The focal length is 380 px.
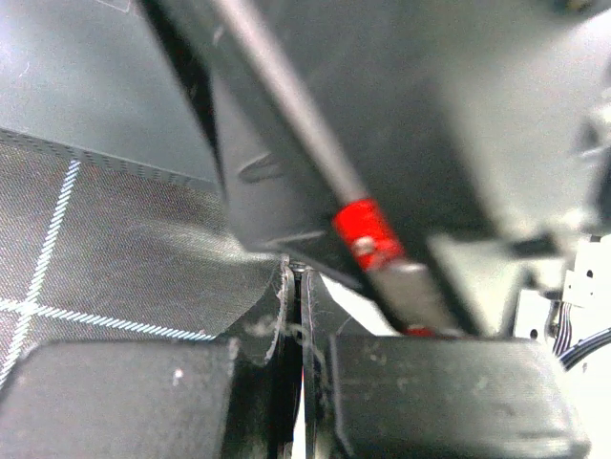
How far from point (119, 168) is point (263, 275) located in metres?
0.065

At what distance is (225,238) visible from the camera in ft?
0.478

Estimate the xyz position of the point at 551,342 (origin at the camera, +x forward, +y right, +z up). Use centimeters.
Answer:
(21.0, 13.8, -6.3)

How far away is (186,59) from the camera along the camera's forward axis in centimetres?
7.1

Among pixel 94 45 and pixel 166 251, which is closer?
pixel 94 45

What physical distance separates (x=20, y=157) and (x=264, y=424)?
11.8 centimetres

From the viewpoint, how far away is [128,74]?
11.2 cm

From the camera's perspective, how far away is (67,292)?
12.4 centimetres

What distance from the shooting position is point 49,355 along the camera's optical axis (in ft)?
0.109

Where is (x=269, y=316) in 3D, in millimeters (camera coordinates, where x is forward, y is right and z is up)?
(96, -9, -22)

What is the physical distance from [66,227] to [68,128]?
3.6cm

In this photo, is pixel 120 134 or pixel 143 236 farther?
pixel 143 236

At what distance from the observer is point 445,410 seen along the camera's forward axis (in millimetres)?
30

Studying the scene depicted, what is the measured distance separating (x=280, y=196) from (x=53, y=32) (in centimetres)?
8.3

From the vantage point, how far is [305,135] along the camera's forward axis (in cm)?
3.9

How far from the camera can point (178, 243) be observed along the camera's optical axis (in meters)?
0.138

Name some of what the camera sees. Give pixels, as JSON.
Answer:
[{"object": "red band", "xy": [368, 234]}]
